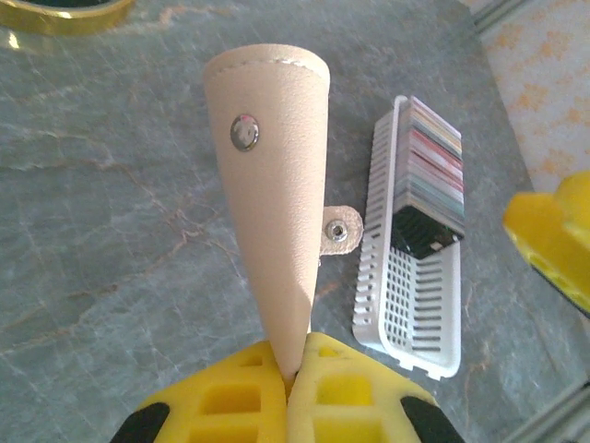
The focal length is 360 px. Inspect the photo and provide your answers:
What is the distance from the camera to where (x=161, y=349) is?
0.217m

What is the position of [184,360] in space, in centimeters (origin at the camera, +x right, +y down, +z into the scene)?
(-6.5, 8.5, 22.3)

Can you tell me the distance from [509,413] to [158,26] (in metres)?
0.524

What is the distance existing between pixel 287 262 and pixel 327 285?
0.243 m

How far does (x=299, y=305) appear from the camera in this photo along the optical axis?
0.072 meters

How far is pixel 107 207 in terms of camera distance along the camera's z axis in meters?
0.224

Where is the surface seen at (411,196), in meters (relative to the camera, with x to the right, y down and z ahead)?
(0.106, -0.023, 0.317)

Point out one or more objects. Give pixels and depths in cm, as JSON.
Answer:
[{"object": "cards", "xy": [433, 161], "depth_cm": 35.6}]

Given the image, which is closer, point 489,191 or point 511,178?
point 489,191

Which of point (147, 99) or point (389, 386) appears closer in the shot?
point (389, 386)

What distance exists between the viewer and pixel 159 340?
21.8 cm

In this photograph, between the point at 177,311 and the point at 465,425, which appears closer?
the point at 177,311

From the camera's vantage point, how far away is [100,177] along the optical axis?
0.743 feet

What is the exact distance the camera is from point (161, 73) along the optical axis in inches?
10.76

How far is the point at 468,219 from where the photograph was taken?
479 mm

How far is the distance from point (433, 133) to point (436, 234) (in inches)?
4.24

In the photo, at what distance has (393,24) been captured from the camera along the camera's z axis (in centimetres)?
51.9

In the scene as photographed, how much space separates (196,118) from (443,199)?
0.236 m
